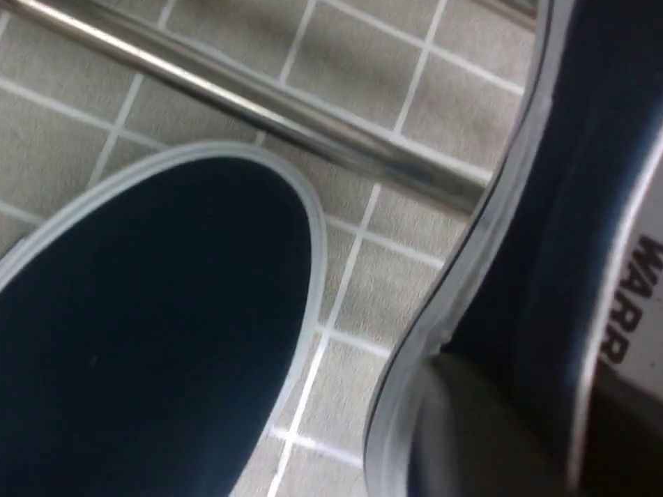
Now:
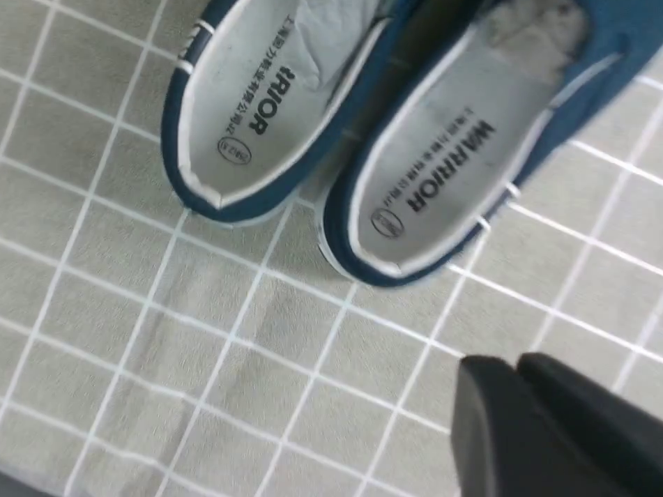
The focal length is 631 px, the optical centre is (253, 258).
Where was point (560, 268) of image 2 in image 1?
out of view
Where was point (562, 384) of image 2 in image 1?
on the gripper
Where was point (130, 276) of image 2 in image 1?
out of view
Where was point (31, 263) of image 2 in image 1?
out of view
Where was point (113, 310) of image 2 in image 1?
out of view
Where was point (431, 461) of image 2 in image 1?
out of view
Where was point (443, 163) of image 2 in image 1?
out of view
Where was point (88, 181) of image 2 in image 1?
out of view
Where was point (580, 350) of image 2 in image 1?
out of view
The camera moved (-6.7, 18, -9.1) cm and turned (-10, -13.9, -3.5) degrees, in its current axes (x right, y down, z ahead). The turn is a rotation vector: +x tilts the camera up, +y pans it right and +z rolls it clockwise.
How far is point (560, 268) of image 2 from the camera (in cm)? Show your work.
Match in image 1: out of view, so can't triangulate
Depth by eye ≈ 32.0 cm
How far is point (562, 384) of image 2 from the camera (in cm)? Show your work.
Match in image 1: it moves with the camera, so can't triangulate
Depth by eye ≈ 9.6 cm
